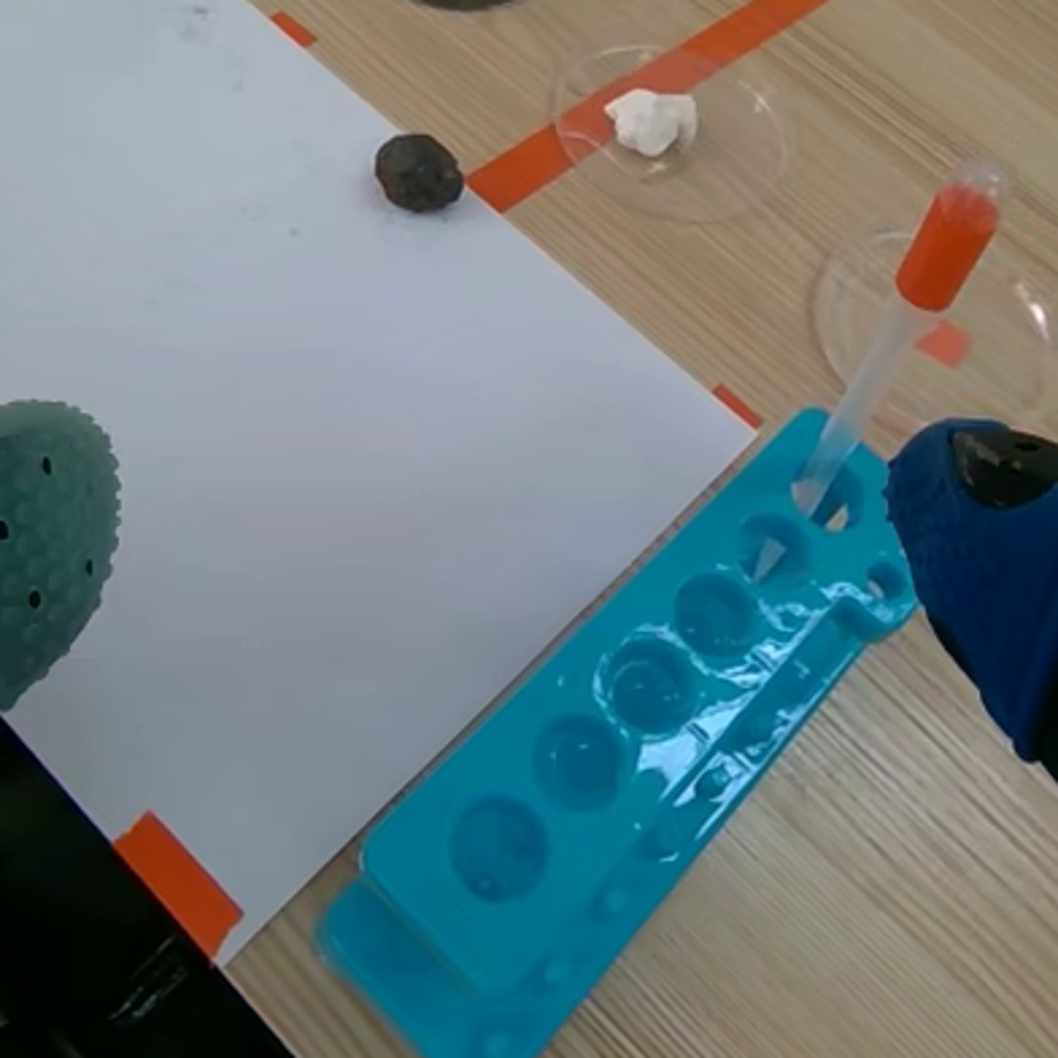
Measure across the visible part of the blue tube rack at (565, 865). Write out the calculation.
True span ≈ 16.5 cm
Opposite edges: (389, 1020), (870, 452)
Span in pixels = √((870 − 389)² + (1020 − 452)²) = 744 px
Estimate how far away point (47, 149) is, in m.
0.34
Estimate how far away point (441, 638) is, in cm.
28.5
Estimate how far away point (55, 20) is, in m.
0.37
